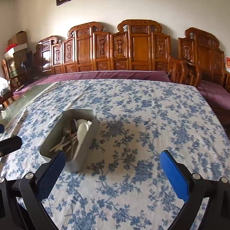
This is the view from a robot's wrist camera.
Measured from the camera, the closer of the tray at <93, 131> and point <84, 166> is point <84, 166>.
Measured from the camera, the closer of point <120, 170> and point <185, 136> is point <120, 170>.
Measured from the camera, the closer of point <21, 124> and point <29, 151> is point <29, 151>.
